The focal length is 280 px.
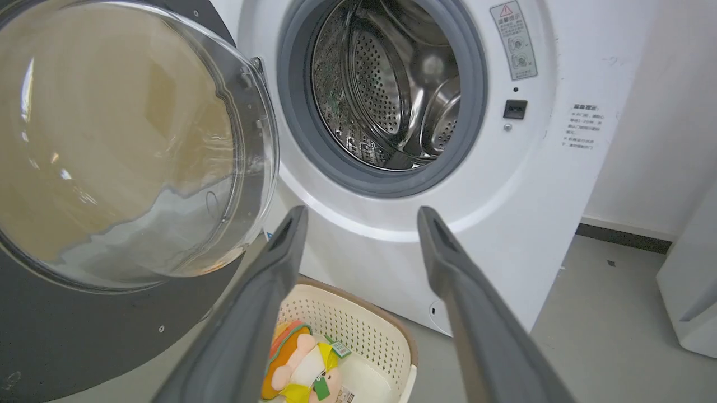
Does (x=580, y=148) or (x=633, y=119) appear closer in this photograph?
(x=580, y=148)

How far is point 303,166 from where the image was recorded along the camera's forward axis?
1.788ft

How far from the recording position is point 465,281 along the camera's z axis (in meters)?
0.075

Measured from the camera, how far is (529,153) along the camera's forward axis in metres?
0.332

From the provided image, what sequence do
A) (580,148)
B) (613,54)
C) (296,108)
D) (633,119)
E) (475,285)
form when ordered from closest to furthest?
(475,285), (613,54), (580,148), (296,108), (633,119)

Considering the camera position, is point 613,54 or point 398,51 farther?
point 398,51

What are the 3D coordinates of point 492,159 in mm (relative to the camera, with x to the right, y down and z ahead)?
(178, -52, 362)

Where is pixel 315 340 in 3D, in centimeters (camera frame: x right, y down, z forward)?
(-8.6, 29.2, 56.4)

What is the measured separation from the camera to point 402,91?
75.1 cm

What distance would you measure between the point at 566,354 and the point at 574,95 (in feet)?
1.739

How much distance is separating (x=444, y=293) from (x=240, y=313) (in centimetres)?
5.7

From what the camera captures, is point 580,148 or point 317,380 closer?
point 580,148

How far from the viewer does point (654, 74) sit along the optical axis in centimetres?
56.5

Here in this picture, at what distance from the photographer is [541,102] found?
0.300 meters

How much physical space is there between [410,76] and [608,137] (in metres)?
0.532

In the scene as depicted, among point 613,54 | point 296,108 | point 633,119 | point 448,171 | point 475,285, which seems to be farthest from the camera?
point 633,119

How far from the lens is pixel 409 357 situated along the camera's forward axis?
1.339ft

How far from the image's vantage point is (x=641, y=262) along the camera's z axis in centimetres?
70.5

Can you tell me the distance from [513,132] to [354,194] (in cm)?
27.7

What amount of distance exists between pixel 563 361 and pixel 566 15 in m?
0.601

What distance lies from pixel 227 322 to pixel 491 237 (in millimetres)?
403

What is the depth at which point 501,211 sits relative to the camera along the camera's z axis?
1.217 ft

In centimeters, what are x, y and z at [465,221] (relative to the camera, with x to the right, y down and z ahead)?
(16.3, 3.5, 41.6)
